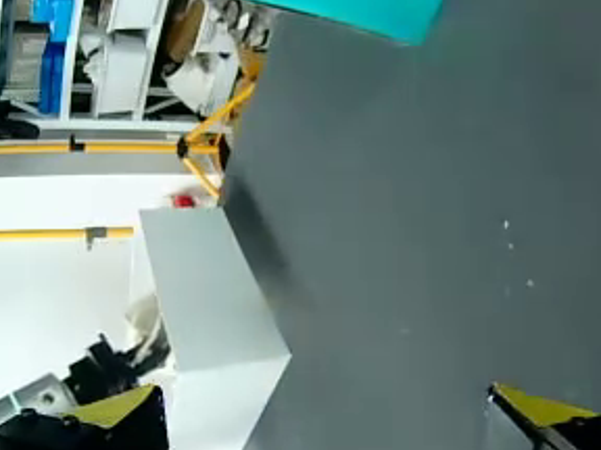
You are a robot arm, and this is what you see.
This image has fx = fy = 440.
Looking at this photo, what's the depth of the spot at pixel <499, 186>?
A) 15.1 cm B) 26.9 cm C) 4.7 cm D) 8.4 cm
B)
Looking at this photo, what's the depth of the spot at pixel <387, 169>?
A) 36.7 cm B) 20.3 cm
A)
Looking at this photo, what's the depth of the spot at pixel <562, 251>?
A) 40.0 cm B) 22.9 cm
B)
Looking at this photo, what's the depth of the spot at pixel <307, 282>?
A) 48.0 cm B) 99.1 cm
A)
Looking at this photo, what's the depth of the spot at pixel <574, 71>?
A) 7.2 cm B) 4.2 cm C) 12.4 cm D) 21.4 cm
D)
